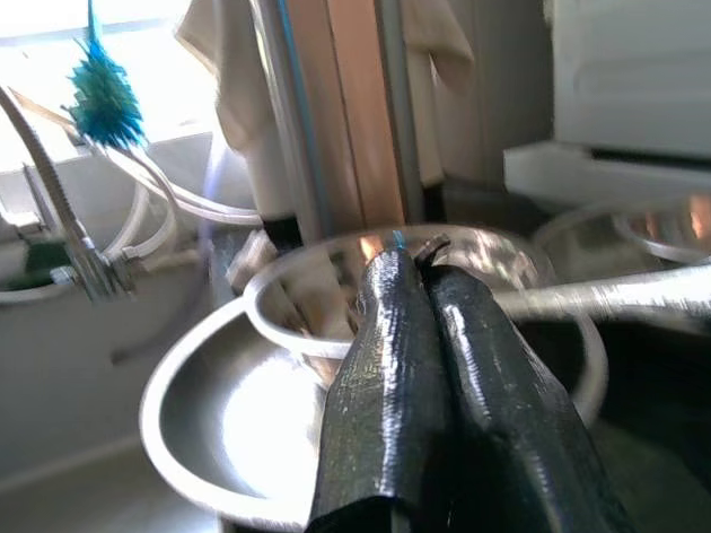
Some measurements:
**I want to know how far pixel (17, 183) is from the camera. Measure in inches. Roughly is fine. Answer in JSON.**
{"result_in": 18}

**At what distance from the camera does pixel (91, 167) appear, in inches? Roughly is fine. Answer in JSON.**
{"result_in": 19}

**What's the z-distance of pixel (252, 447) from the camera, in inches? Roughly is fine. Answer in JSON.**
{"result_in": 7}

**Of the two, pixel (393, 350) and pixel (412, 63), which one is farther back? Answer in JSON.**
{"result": "pixel (412, 63)"}

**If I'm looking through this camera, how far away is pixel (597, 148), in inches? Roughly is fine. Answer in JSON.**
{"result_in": 18}

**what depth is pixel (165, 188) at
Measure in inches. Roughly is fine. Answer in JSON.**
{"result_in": 17}

